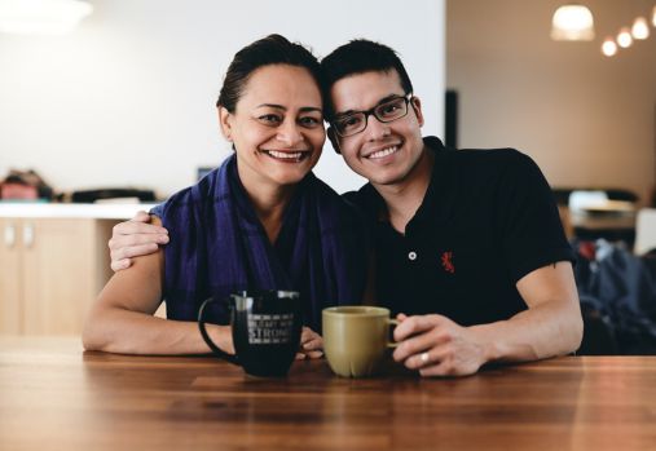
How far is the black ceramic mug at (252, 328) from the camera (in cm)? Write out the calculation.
Endpoints: (198, 328), (301, 328)
Actual span ≈ 14.2 cm
Span in the image = 301 − 198 = 103 px
Focal length ≈ 770 px
Depth = focal length × actual span ÷ span in the image = 770 × 14.2 ÷ 103 = 106.2 cm
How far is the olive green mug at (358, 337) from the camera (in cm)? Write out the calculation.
Endpoints: (323, 346), (394, 346)
Actual span ≈ 9.9 cm
Span in the image = 394 − 323 = 71 px
Depth = focal length × actual span ÷ span in the image = 770 × 9.9 ÷ 71 = 107.4 cm
